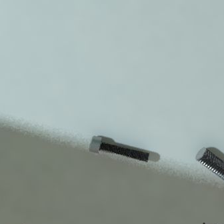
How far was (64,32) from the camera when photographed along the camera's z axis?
8.74 inches

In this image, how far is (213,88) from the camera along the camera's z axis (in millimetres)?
221

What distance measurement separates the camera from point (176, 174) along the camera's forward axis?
23.8cm

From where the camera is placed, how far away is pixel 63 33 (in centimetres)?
22.2

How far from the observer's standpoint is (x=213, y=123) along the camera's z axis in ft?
0.744

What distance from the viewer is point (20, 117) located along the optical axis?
0.784ft

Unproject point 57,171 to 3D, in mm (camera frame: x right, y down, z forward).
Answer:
(-43, 48, 246)

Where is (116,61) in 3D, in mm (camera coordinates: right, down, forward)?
(3, -37, 223)

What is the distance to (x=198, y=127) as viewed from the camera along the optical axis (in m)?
0.229

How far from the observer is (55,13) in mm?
220

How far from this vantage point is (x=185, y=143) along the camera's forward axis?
9.14 inches
